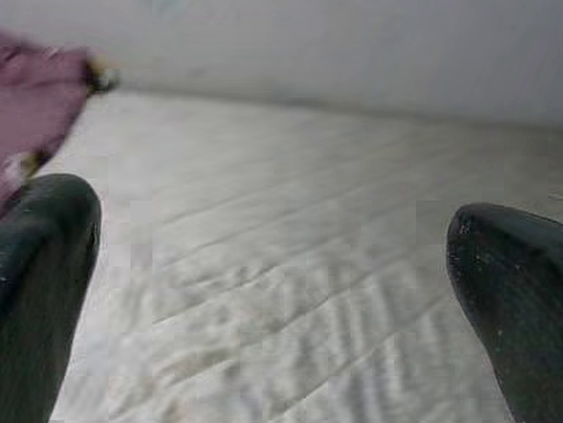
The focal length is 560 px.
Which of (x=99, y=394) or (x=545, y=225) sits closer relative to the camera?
(x=545, y=225)

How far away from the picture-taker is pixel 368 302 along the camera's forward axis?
29.94 inches

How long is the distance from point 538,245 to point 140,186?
92.4cm

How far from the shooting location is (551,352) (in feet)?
0.243

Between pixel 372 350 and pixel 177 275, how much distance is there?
272 millimetres

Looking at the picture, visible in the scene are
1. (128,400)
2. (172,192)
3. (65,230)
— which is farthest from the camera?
(172,192)

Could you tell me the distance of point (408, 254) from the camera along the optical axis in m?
0.875

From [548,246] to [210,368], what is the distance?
0.581m

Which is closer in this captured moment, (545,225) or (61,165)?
(545,225)

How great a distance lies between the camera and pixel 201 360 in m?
0.629

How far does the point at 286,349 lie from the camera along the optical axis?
66.2 cm

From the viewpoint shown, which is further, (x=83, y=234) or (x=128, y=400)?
(x=128, y=400)

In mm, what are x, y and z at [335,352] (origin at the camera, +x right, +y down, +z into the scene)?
(62, 165, 668)

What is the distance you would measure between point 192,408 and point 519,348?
53.6 cm

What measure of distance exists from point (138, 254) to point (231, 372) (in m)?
0.250

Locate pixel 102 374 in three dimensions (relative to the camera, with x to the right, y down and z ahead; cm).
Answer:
(-19.3, 17.4, 59.4)

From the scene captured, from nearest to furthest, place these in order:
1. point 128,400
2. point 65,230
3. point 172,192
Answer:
1. point 65,230
2. point 128,400
3. point 172,192

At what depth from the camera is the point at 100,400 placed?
1.851 ft

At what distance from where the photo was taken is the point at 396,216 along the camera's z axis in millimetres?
975

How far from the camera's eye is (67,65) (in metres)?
1.259

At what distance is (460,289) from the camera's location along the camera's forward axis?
102 mm

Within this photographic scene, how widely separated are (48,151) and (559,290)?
1.056m

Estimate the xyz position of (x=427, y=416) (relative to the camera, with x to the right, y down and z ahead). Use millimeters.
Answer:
(151, 214, 604)
